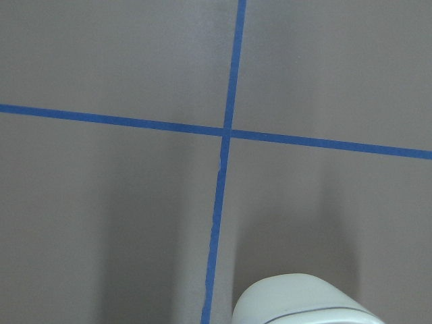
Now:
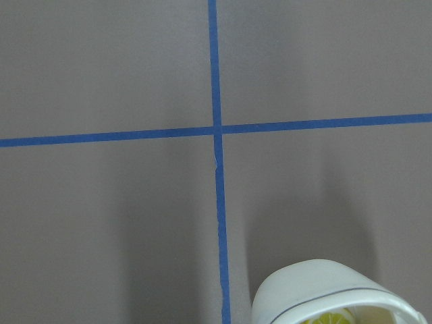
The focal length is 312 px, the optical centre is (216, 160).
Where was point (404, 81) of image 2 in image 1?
[412, 116]
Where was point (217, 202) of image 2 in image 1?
[215, 203]
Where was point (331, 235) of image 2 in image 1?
[320, 252]
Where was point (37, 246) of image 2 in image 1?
[27, 217]
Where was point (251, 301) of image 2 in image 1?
[233, 305]
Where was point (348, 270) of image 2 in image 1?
[333, 289]
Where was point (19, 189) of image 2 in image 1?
[18, 158]
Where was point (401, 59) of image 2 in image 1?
[413, 95]
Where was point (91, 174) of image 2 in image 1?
[94, 155]
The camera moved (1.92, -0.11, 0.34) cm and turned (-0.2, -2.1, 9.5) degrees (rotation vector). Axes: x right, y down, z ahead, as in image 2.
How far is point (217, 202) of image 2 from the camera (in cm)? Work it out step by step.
Match in image 1: (215, 203)
Lens distortion: small
Without the rotation = (215, 203) rotated by (0.2, 2.1, -9.5) degrees = (233, 201)
Shift in x = 233 - 217 = 16 px
Pixels from centre = 233 - 216 = 17 px
Depth = (focal length × move right - pixels from centre × move ahead) / shift = (312 × 1.92 - 17 × 0.34) / 16 = (599.04 - 5.78) / 16 = 593.26 / 16 = 37.1 cm
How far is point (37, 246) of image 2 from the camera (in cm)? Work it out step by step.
Match in image 1: (27, 217)
Lens distortion: small
Without the rotation = (27, 217) rotated by (0.2, 2.1, -9.5) degrees = (54, 244)
Shift in x = 54 - 37 = 17 px
Pixels from centre = 54 - 216 = -162 px
Depth = (focal length × move right - pixels from centre × move ahead) / shift = (312 × 1.92 - (-162) × 0.34) / 17 = (599.04 - (-55.08)) / 17 = 654.12 / 17 = 38.5 cm
